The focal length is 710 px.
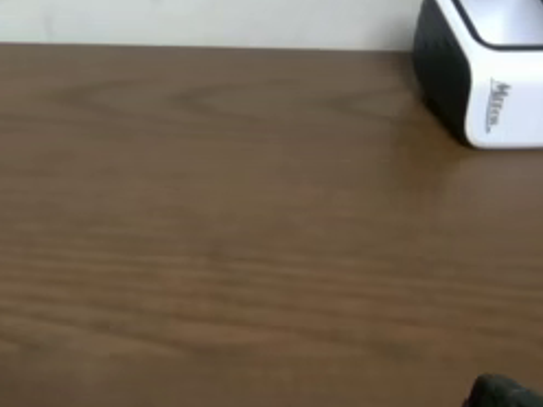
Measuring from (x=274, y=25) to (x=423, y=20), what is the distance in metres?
0.125

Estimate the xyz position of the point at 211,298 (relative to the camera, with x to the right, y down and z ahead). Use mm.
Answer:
(-31, 47, 357)

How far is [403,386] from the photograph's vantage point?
1.088 feet

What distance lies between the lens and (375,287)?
0.383 metres

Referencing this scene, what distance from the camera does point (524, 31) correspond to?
0.520m

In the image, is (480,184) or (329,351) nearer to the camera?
(329,351)

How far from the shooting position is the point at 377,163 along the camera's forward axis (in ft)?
1.595

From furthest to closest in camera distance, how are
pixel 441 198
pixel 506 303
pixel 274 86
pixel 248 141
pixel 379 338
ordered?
pixel 274 86 > pixel 248 141 > pixel 441 198 > pixel 506 303 > pixel 379 338

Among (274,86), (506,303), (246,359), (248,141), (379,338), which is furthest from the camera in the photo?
(274,86)

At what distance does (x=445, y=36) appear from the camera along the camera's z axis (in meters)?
0.520

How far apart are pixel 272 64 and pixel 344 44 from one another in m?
0.077

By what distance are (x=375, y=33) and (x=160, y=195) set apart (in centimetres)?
30.2

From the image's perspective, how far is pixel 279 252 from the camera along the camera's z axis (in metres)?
0.395

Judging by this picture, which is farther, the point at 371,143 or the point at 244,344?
the point at 371,143

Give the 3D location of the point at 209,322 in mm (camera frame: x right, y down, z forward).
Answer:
(-31, 56, 343)

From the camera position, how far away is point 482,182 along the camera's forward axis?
0.482 m

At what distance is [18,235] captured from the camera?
374 mm

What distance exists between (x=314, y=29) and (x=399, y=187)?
21.6 cm

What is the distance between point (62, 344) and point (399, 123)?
0.312 m

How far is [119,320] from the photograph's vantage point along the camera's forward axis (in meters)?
0.334

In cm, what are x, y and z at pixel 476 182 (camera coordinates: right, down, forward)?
(12.4, -1.4, 48.1)

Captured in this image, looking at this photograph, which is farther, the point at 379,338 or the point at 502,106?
the point at 502,106

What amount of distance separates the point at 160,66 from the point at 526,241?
29.7 centimetres
